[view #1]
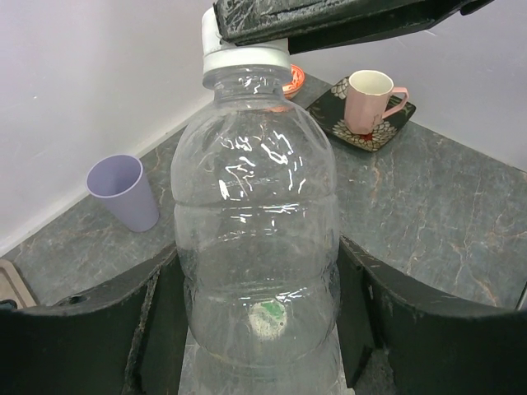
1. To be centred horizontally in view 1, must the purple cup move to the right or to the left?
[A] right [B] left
[A] right
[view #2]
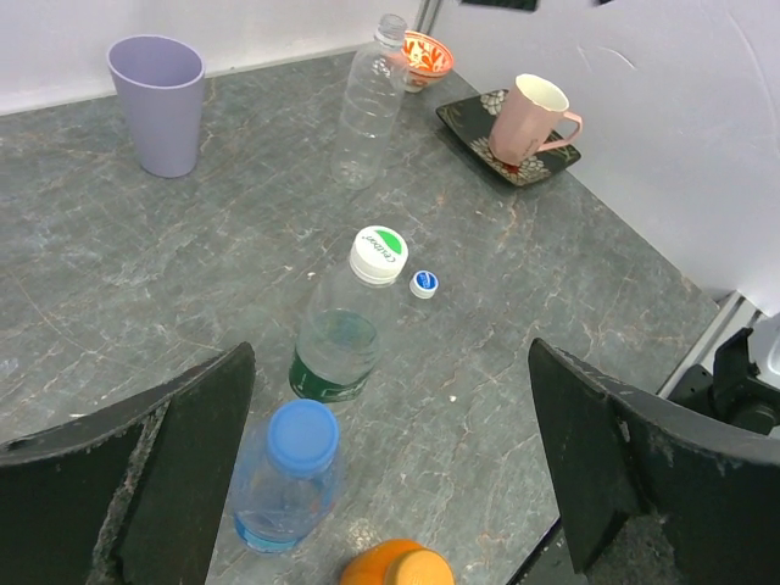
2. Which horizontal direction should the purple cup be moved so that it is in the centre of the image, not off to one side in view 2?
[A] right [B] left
[A] right
